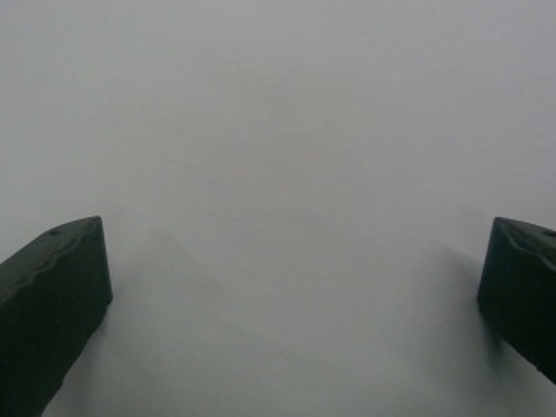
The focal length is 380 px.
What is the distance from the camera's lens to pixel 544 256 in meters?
0.07

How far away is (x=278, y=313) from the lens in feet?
0.31

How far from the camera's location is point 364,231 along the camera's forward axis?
0.10 meters

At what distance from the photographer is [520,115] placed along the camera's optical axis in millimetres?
125

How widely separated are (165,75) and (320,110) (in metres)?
0.05

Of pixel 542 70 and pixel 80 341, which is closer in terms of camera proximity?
pixel 80 341

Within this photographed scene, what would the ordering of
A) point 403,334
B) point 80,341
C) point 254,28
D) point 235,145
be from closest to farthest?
point 80,341 < point 403,334 < point 235,145 < point 254,28

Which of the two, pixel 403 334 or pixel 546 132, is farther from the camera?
pixel 546 132

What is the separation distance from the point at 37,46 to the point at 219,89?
0.07 metres

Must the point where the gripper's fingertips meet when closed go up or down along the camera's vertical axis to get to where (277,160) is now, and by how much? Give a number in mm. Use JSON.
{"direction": "up", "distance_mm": 21}

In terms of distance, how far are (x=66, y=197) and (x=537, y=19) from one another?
17.7 cm

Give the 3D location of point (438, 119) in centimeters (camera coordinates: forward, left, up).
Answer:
(12.3, -5.1, 2.9)

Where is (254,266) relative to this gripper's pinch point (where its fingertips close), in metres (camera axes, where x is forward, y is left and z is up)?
(-0.013, 0.010, -0.009)

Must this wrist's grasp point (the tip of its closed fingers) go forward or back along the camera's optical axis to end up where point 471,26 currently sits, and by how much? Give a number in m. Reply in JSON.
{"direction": "forward", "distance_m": 0.030}

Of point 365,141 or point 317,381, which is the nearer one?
point 317,381

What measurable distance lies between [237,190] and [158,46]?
0.217 ft

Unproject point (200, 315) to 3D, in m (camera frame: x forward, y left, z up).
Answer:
(0.093, 0.019, -0.027)

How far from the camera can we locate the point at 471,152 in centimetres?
11.8

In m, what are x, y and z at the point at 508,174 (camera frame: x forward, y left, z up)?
(0.115, -0.068, 0.010)

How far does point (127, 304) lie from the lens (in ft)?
0.31

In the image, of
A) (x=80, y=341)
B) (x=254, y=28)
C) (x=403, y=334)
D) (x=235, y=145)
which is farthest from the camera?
(x=254, y=28)

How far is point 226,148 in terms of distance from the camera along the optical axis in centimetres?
11.4

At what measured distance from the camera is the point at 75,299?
6.9cm

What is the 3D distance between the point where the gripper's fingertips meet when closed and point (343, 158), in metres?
0.03

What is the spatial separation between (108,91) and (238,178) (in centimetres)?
5.6

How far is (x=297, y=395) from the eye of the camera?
86 millimetres

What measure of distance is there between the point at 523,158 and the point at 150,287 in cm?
11.5
